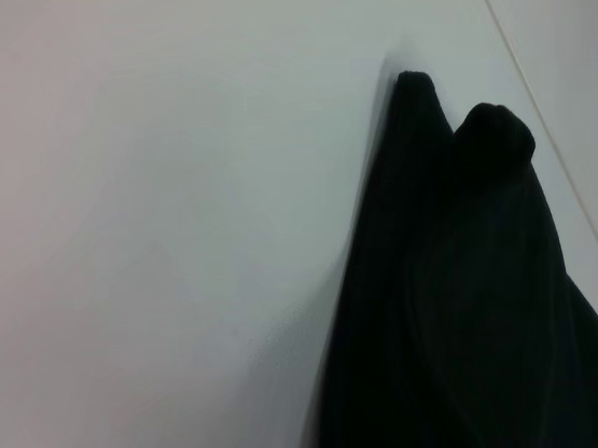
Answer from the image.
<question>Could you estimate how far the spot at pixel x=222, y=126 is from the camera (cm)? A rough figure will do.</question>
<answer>18</answer>
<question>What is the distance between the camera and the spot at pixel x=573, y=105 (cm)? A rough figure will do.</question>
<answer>46</answer>
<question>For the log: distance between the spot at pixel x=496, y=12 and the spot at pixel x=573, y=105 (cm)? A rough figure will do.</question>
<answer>14</answer>
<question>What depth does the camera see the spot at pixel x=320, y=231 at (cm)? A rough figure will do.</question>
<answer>21</answer>
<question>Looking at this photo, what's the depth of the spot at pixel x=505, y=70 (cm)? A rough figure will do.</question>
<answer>36</answer>
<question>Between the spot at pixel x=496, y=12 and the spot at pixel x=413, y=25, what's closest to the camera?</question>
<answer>spot at pixel x=413, y=25</answer>
